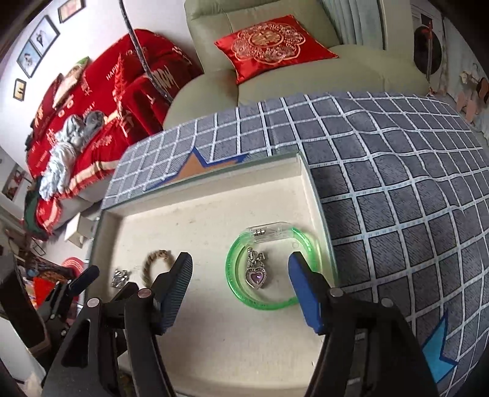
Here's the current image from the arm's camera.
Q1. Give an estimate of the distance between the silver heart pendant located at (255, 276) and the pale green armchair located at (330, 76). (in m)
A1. around 0.586m

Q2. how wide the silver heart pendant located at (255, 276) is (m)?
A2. around 0.017m

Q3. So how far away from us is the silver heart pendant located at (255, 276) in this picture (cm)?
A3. around 14.8cm

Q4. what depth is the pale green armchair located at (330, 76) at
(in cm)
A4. around 41.3cm

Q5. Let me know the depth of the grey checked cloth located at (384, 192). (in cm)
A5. around 14.7cm

